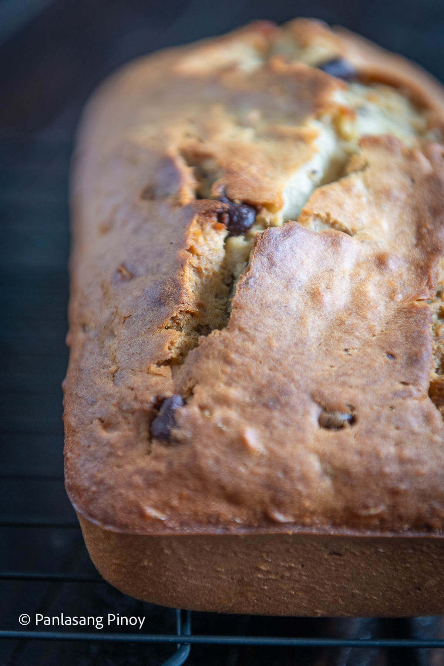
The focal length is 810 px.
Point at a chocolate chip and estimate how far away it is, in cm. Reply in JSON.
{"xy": [165, 418], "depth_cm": 16.5}
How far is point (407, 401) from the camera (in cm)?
16.7
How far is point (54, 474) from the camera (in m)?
0.213
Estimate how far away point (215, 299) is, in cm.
18.6
